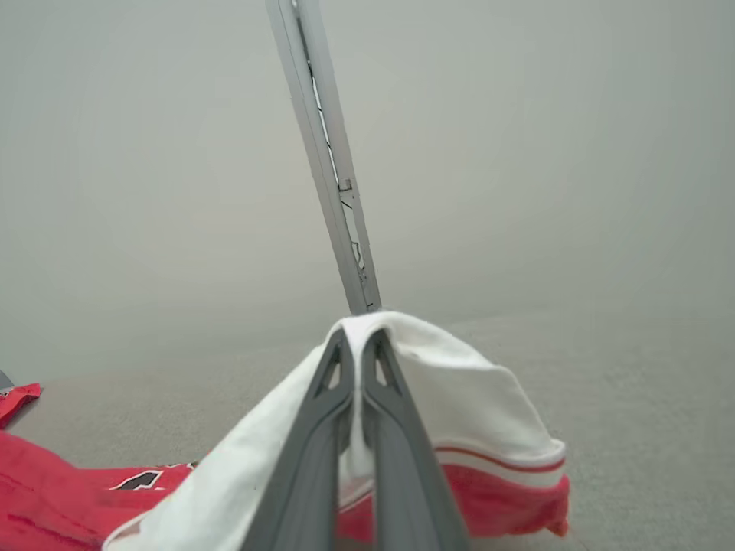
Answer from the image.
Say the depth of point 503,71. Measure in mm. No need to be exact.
562 millimeters or so.
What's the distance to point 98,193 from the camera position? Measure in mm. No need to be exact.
I'd say 674 millimeters.
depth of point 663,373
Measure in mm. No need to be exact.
That's 318 millimeters.
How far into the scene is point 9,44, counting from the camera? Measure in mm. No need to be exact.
Approximately 572 millimeters.
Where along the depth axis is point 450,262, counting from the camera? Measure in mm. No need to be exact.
700 millimeters or so.
